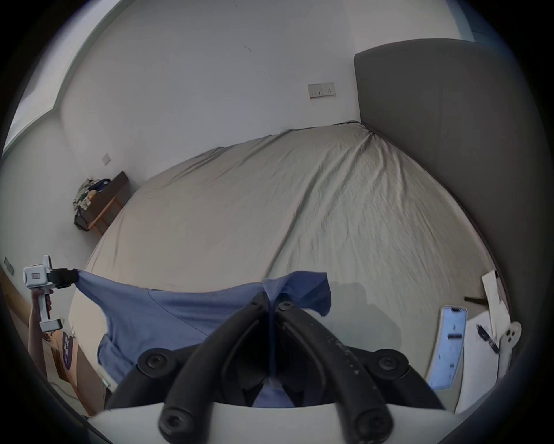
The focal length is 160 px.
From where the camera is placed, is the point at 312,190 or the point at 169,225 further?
the point at 169,225

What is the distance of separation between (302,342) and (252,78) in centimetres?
121.8

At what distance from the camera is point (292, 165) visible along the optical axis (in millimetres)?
639

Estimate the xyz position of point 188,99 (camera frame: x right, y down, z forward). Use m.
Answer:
(-0.628, -0.872, 0.836)

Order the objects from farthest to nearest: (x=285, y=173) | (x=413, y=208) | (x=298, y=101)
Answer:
(x=298, y=101) > (x=285, y=173) > (x=413, y=208)

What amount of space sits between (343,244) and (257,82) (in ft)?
3.546

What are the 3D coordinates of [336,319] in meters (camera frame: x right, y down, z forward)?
(0.102, 0.168, 0.240)

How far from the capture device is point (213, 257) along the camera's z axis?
0.403 metres

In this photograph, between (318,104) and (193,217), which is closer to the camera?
(193,217)

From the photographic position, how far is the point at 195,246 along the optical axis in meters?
0.448

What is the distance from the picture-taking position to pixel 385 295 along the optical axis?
23.9cm

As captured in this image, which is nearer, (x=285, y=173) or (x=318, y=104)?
(x=285, y=173)

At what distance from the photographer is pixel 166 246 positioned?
487 millimetres

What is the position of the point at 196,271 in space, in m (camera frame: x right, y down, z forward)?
(-0.210, 0.128, 0.383)

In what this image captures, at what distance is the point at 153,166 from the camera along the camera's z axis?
3.964 feet

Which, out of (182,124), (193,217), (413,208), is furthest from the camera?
(182,124)

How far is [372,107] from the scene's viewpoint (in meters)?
0.671

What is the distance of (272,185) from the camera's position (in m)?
0.572

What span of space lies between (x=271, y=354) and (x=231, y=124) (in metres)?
1.252

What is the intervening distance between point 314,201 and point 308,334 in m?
0.425

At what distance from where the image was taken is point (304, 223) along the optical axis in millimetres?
410

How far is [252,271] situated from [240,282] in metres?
0.036

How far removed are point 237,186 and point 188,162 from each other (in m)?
0.784
